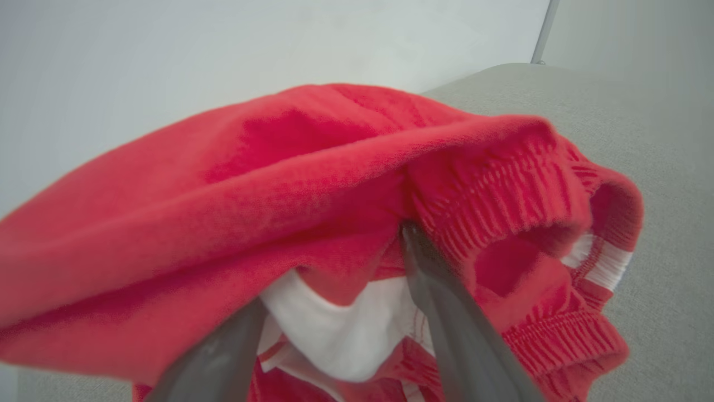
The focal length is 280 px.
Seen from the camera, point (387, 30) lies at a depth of 16.5in.
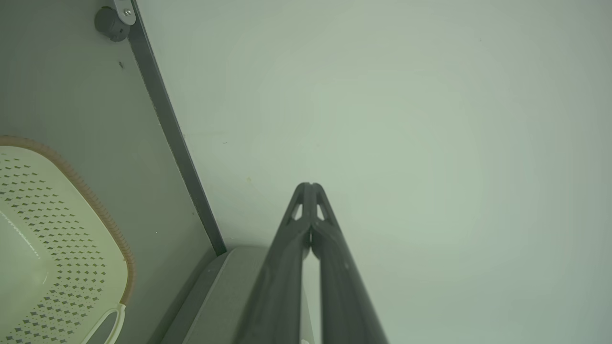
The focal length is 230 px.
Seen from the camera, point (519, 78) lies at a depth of 18.9in.
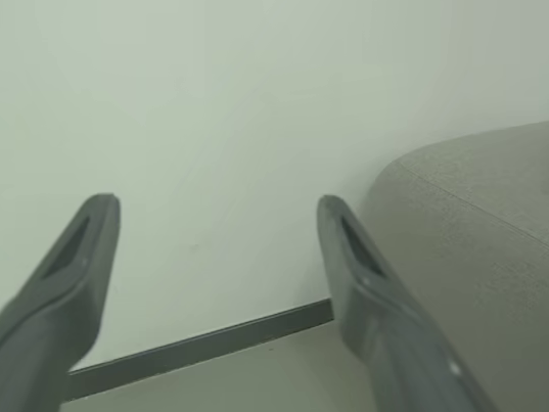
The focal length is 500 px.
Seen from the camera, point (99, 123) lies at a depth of 23.3in.
